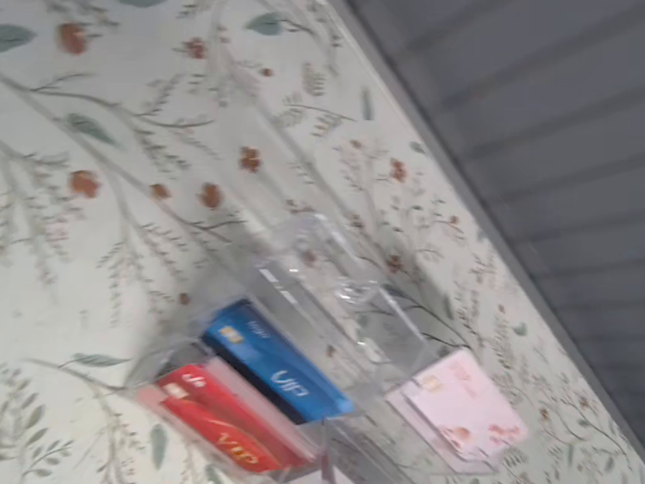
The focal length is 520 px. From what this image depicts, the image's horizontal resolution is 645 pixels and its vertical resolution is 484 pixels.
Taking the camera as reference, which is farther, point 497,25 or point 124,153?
point 497,25

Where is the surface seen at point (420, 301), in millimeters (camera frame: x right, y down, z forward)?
(84, 50, 444)

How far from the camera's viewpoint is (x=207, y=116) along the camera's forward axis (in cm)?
34.3

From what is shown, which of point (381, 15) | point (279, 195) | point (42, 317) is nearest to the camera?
point (42, 317)

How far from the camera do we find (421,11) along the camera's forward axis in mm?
449

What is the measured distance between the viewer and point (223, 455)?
30.6cm

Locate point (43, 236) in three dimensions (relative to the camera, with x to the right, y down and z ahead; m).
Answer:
(-0.142, -0.001, 0.271)

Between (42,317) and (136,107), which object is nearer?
(42,317)

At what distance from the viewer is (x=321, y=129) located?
0.40 meters

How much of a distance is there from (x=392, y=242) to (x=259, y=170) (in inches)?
5.15

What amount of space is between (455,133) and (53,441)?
41.5 centimetres

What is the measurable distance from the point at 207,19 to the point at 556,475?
0.53m

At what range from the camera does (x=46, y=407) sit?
256mm

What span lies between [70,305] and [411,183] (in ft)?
0.95

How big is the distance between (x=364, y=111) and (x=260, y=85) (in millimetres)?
98

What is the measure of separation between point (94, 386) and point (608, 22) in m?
0.41

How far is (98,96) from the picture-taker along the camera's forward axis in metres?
0.30

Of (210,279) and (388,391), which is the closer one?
(388,391)

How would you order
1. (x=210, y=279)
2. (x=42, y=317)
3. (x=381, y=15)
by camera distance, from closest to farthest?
(x=42, y=317)
(x=210, y=279)
(x=381, y=15)

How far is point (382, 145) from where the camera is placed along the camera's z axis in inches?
17.47

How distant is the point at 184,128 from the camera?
0.33m

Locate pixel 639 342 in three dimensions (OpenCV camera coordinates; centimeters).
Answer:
(36.8, 11.1, 58.8)

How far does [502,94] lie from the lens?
0.46 meters
